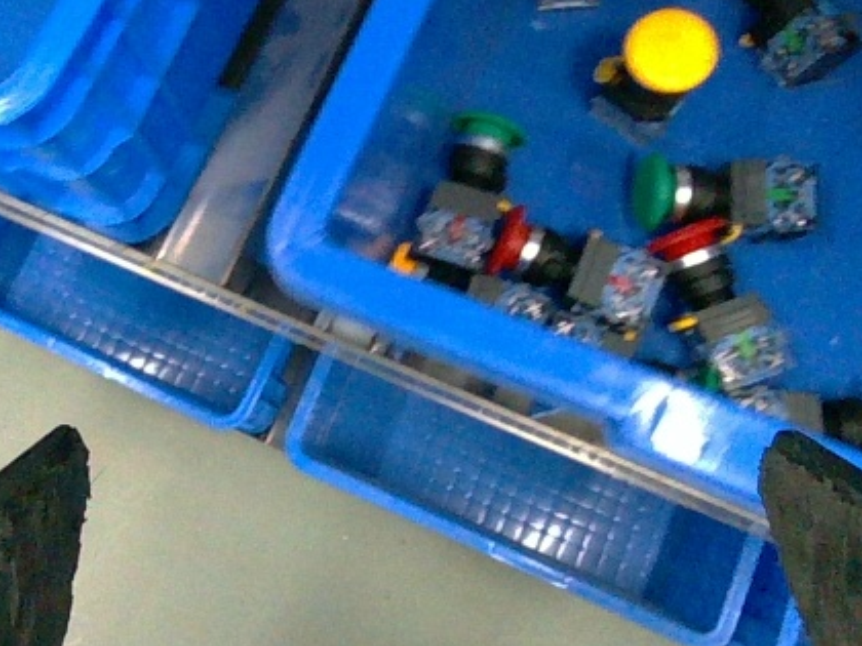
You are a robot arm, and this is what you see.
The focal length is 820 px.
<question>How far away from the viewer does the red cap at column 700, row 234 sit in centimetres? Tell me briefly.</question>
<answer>That's 36.4 centimetres.</answer>
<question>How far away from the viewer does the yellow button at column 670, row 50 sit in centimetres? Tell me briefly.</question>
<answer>That's 34.9 centimetres.</answer>
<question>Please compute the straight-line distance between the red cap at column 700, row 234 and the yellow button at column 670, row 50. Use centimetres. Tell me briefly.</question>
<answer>About 8.2 centimetres.</answer>
